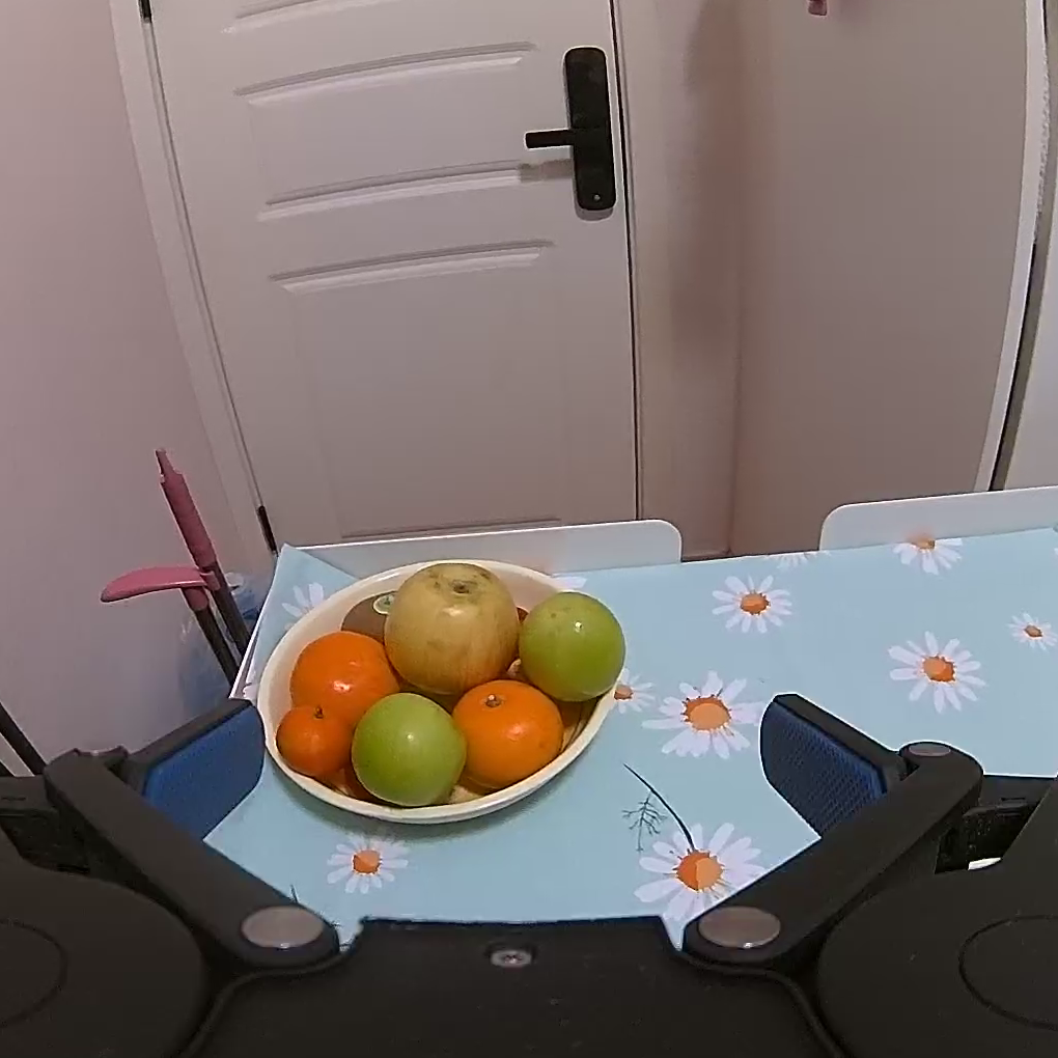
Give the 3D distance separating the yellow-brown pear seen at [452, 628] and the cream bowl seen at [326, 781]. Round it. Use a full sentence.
The estimated distance from the cream bowl seen at [326, 781] to the yellow-brown pear seen at [452, 628] is 0.10m.
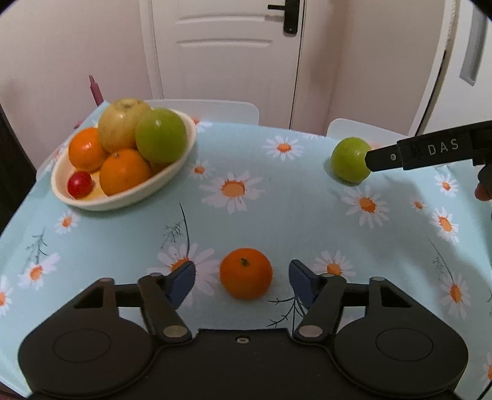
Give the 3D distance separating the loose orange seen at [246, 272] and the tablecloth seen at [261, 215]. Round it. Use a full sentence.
The estimated distance from the tablecloth seen at [261, 215] to the loose orange seen at [246, 272] is 0.08m.
